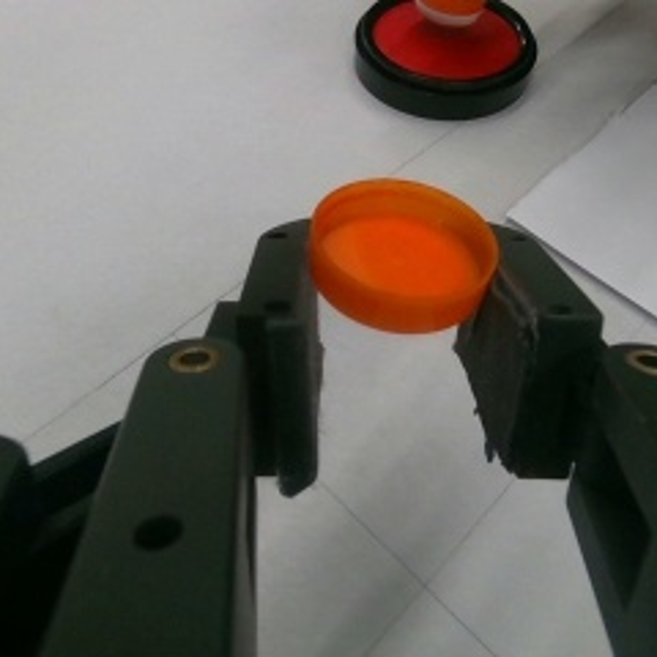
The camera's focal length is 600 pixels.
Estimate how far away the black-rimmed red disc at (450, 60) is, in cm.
22.3
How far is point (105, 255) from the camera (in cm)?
17.8
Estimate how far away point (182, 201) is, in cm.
19.1
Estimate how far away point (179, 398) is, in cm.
7.0
